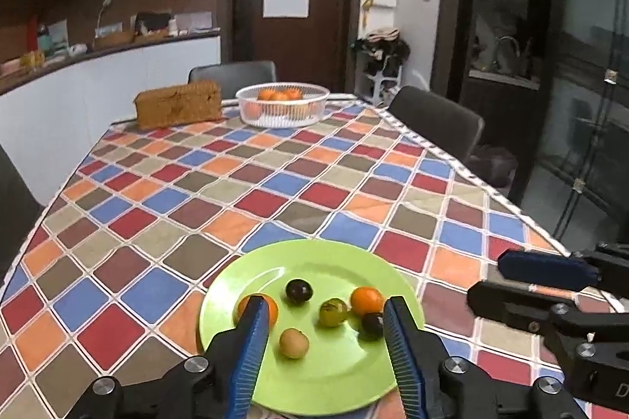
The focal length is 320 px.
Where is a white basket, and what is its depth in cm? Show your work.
Position in the image: (282, 117)
Edges: (237, 105), (326, 105)
Span in the image = 326 - 237 = 89 px
Actual span ≈ 24.1 cm
Depth = focal length × actual span / span in the image = 320 × 24.1 / 89 = 86.7 cm
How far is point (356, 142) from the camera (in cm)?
75.4
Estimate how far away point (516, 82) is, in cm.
205.5
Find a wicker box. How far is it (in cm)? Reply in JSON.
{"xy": [177, 104], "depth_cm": 79.9}
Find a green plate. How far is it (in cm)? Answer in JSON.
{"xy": [324, 385], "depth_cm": 24.9}
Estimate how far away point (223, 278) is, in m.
0.338
